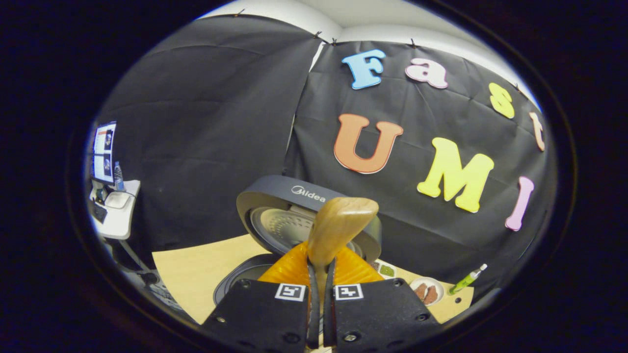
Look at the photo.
what depth is the spot at 362,143 at approx. 70.8 centimeters
Give me the difference in range between the spot at 199,149 and the spot at 303,199, the first being farther. approx. 43.7 centimeters
Camera distance of the spot at 264,116? approx. 71.6 centimeters
How far is the spot at 282,119 from where the picture was taken? approx. 78.1 centimeters
Compared with the spot at 344,93, is the spot at 395,111 closer to the camera? Yes or no? yes
Could you work out the distance between the spot at 264,116 and the spot at 395,111? approx. 65.4 centimeters
